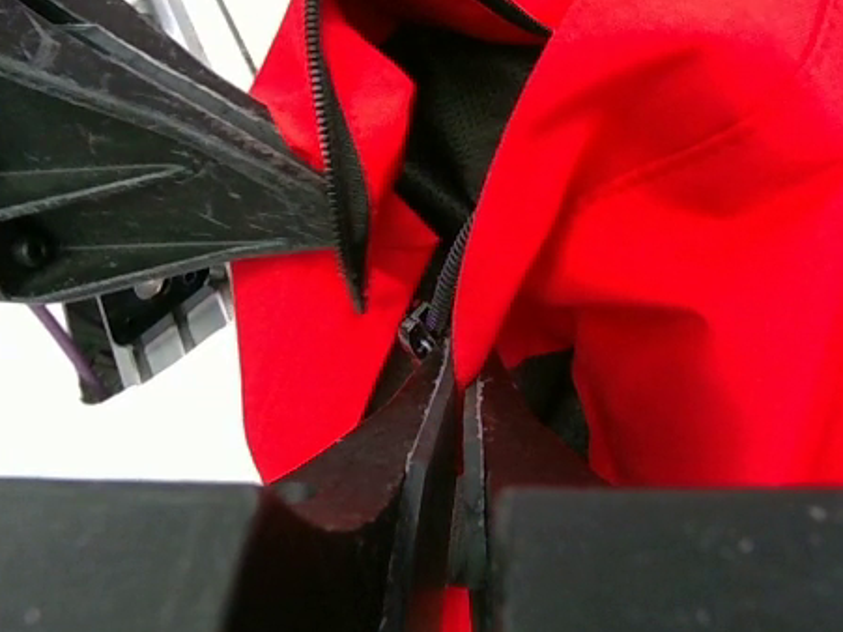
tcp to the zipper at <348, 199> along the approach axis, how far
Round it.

0.03 meters

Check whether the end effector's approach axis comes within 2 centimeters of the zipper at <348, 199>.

No

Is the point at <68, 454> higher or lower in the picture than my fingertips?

Lower

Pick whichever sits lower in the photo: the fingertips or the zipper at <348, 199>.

The fingertips

